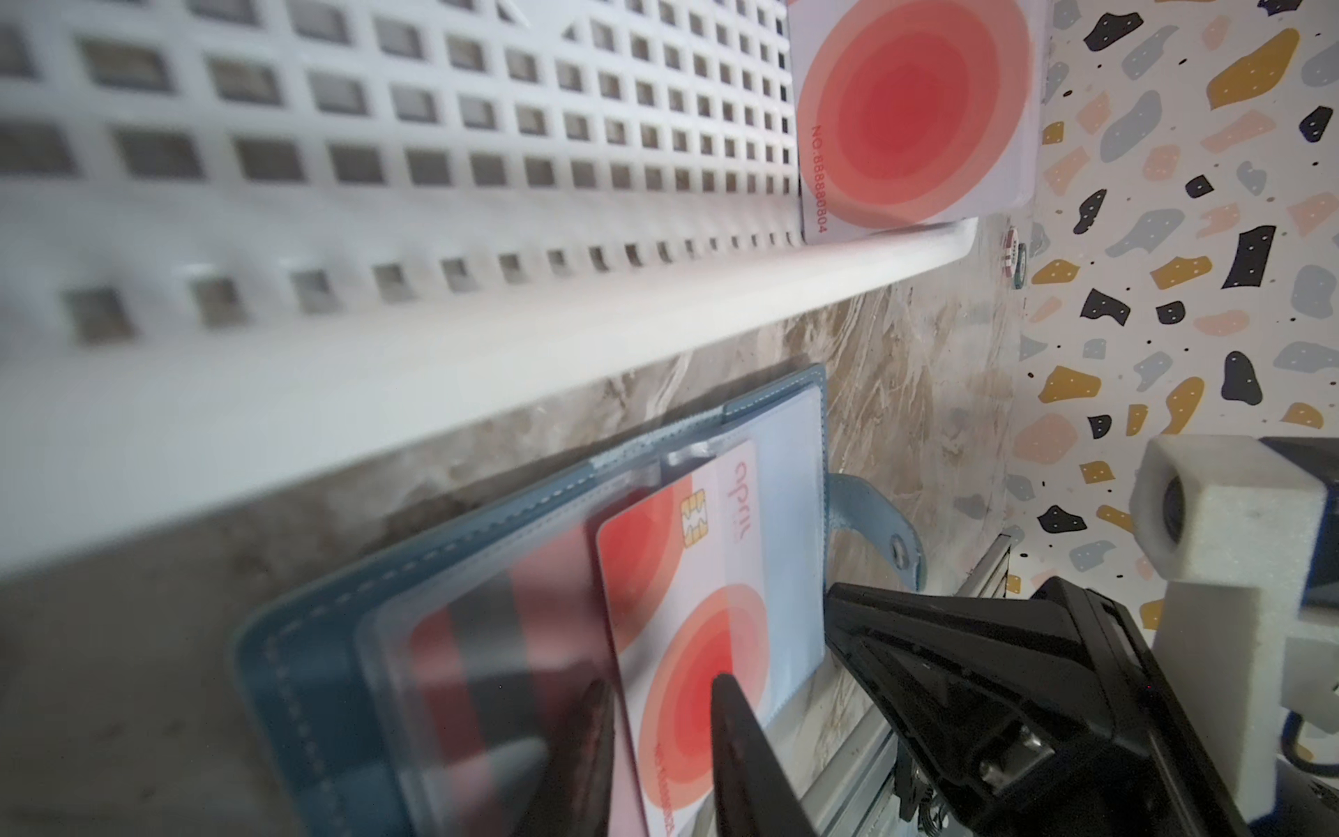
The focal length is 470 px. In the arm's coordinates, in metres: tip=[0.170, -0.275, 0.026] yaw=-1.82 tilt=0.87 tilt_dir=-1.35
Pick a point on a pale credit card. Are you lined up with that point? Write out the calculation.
Pale credit card: pixel (694, 623)
Going straight down, the gripper lands at: (628, 693)
Gap right in the image ≈ 0.021 m
Gap up in the image ≈ 0.006 m
Image right, in the arm's axes = (cos(yaw), sin(yaw)) = (cos(-1.82), sin(-1.82)) = (-0.247, -0.969)
Image up, in the arm's axes = (-sin(yaw), cos(yaw)) = (0.969, -0.247)
Move = gap right · image right + gap up · image up = 0.021 · (-0.247, -0.969) + 0.006 · (0.969, -0.247) = (0.001, -0.022) m
New position = tip + move = (0.170, -0.275) + (0.001, -0.022) = (0.171, -0.297) m
Distance to move = √(0.001² + (-0.022)²) = 0.022 m
Lined up (within 0.02 m)? 0.022 ≥ 0.02, so no
